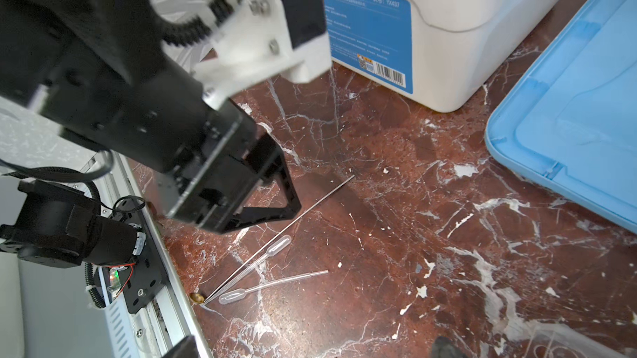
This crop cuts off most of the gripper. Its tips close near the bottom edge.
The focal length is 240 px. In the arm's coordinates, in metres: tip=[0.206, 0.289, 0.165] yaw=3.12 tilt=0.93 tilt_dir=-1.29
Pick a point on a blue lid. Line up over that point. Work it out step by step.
Blue lid: pixel (570, 132)
Going straight down, the gripper lands at: (369, 330)
Gap right in the image ≈ 0.199 m
Gap up in the image ≈ 0.154 m
Image right, in the arm's axes = (cos(yaw), sin(yaw)) = (cos(3.12), sin(3.12)) = (-1.000, 0.022)
Image up, in the arm's axes = (-sin(yaw), cos(yaw)) = (-0.022, -1.000)
Move = gap right × image right + gap up × image up = 0.199 × (-1.000, 0.022) + 0.154 × (-0.022, -1.000) = (-0.202, -0.150) m
Target = tip + move = (0.206, 0.289) + (-0.202, -0.150) = (0.004, 0.139) m
Distance to move = √((-0.202)² + (-0.150)²) = 0.252 m
Already lined up (within 0.02 m)? 0.252 ≥ 0.02, so no
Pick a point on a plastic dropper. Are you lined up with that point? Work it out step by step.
Plastic dropper: pixel (239, 294)
Going straight down, the gripper lands at: (369, 330)
Gap right in the image ≈ -0.156 m
Gap up in the image ≈ 0.039 m
Image right, in the arm's axes = (cos(yaw), sin(yaw)) = (cos(3.12), sin(3.12)) = (-1.000, 0.022)
Image up, in the arm's axes = (-sin(yaw), cos(yaw)) = (-0.022, -1.000)
Move = gap right × image right + gap up × image up = -0.156 × (-1.000, 0.022) + 0.039 × (-0.022, -1.000) = (0.155, -0.042) m
Target = tip + move = (0.206, 0.289) + (0.155, -0.042) = (0.361, 0.247) m
Distance to move = √(0.155² + (-0.042)²) = 0.161 m
Lined up (within 0.02 m)? 0.161 ≥ 0.02, so no
